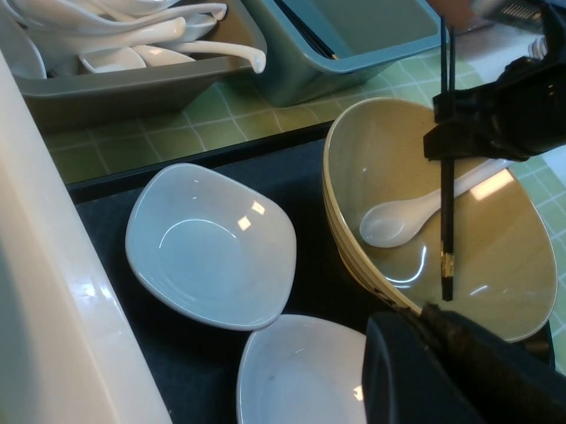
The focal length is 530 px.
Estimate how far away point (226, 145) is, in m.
0.481
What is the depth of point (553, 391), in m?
0.080
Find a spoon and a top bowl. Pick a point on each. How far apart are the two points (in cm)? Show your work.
Spoon: pixel (394, 220), depth ≈ 48.2 cm
Top bowl: pixel (379, 168), depth ≈ 49.1 cm
Difference across the image ≈ 4.9 cm
Depth difference = 49.1 − 48.2 = 0.9 cm
Total distance = √(difference across the image² + depth difference²) = √(4.9² + 0.9²) = 5.0 cm
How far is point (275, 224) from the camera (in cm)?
42.4
